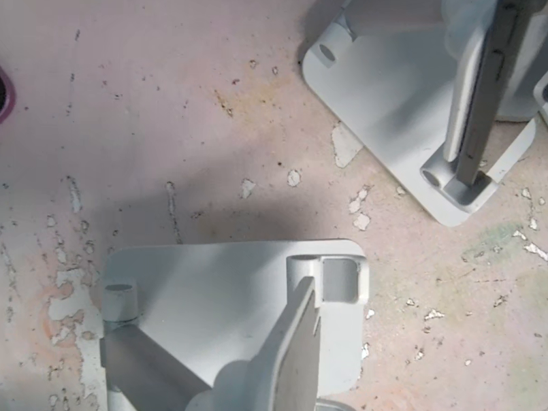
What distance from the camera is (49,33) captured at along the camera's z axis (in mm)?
213

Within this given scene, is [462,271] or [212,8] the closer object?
[212,8]

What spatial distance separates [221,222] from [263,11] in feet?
0.309

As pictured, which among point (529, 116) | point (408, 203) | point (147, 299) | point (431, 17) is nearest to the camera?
point (431, 17)

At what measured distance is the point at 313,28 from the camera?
0.752 feet

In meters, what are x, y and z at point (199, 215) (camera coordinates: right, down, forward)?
(-0.038, 0.006, 0.226)

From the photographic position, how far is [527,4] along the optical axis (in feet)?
0.318

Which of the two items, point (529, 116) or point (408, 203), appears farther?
point (408, 203)

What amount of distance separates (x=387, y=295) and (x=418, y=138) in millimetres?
76

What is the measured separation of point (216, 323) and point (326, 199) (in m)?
0.083

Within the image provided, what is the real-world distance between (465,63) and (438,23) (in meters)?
0.041

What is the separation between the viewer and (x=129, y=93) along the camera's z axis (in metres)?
0.219

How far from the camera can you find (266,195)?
230 millimetres

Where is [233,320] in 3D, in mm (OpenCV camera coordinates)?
(-17, 46, 188)

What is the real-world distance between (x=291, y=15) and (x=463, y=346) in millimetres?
184

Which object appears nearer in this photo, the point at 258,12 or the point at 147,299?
the point at 147,299

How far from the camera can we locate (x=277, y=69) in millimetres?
228

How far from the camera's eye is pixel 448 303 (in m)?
0.246

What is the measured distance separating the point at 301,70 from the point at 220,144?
0.051 meters

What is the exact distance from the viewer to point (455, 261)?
24.5 cm

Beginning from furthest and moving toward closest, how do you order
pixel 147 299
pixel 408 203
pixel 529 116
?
pixel 408 203 → pixel 529 116 → pixel 147 299

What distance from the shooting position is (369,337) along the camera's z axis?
0.791 feet

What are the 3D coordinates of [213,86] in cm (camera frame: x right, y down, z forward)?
(-3.0, -5.1, 22.4)
